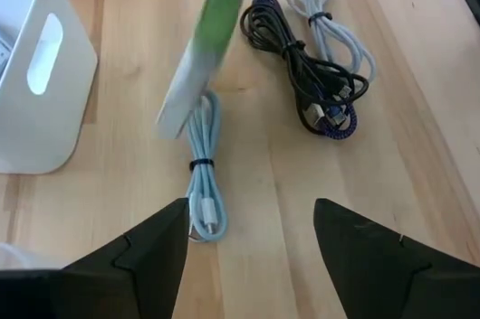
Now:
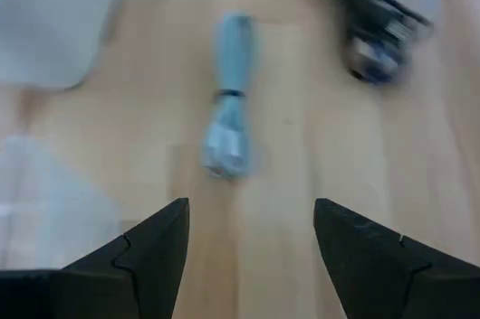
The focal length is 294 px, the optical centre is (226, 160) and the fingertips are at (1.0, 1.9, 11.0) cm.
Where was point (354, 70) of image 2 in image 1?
[312, 128]
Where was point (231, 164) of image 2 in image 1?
[208, 231]
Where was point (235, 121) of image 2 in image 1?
[207, 189]
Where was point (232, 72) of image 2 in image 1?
[200, 143]
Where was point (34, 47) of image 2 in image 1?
[18, 142]
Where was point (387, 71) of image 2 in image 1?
[341, 127]
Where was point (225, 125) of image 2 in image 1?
[199, 193]
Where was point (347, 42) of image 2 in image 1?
[300, 106]
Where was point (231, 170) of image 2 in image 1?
[209, 236]
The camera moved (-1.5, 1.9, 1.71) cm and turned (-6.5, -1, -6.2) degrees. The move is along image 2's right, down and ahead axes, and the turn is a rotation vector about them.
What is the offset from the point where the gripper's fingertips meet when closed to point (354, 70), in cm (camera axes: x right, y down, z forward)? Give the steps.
In image 1: (312, 128)
Lens distortion: small
Without the rotation = (312, 128) rotated by (6.5, 1, 6.2) degrees = (324, 104)
Disparity in y = 104 − 70 = 34 px
Pixels from centre = 104 − 160 = -56 px
Depth = (focal length × move down − pixels from centre × move ahead) / disparity = (294 × 1.9 − (-56) × 1.71) / 34 = (558.6 − (-95.76)) / 34 = 654.36 / 34 = 19.2 cm
Right of the camera = (x − centre x) × depth / focal length = (354 − 226) × 19.2 / 294 = 8.4 cm
Down from the camera = (y − centre y) × depth / focal length = (70 − 160) × 19.2 / 294 = -5.9 cm
From the fingertips = (right, down, depth) − fingertips = (8.4, -5.9, 19.2) − (1.0, 1.9, 11.0) = (7.4, -7.8, 8.2) cm
Would closing now pinch that exact spot? no
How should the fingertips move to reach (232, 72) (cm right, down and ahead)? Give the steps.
In image 1: (200, 143)
Lens distortion: small
Without the rotation = (200, 143) rotated by (6.5, 1, 6.2) degrees = (209, 107)
Disparity in y = 107 − 72 = 35 px
Pixels from centre = 107 − 160 = -53 px
Depth = (focal length × move down − pixels from centre × move ahead) / disparity = (294 × 1.9 − (-53) × 1.71) / 35 = (558.6 − (-90.63)) / 35 = 649.23 / 35 = 18.5 cm
Right of the camera = (x − centre x) × depth / focal length = (232 − 226) × 18.5 / 294 = 0.4 cm
Down from the camera = (y − centre y) × depth / focal length = (72 − 160) × 18.5 / 294 = -5.5 cm
From the fingertips = (right, down, depth) − fingertips = (0.4, -5.5, 18.5) − (1.0, 1.9, 11.0) = (-0.6, -7.4, 7.5) cm
Would closing now pinch that exact spot? no
